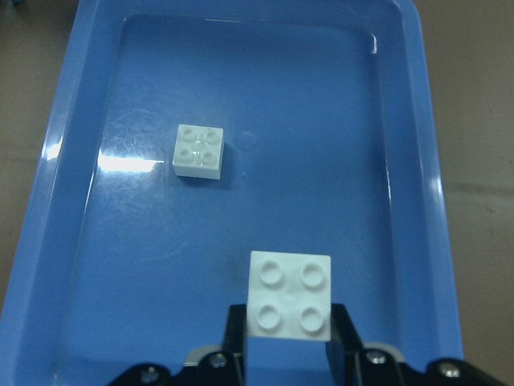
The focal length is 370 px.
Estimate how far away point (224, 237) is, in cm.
25.8
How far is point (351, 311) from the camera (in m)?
0.246
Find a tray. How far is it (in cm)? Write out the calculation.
Position in the image: (131, 268)
Opposite edges: (32, 193), (442, 193)
Apparent size = 442 - 32 = 410 px
Actual size ≈ 26.5 cm
Depth = focal length × actual size / apparent size = 370 × 26.5 / 410 = 23.9 cm
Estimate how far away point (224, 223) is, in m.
0.262
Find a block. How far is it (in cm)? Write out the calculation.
Position in the image: (287, 305)
Opposite edges: (287, 337), (292, 253)
Apparent size = √((292 - 287)² + (337 - 253)²) = 84 px
Actual size ≈ 3.1 cm
Depth = focal length × actual size / apparent size = 370 × 3.1 / 84 = 13.7 cm
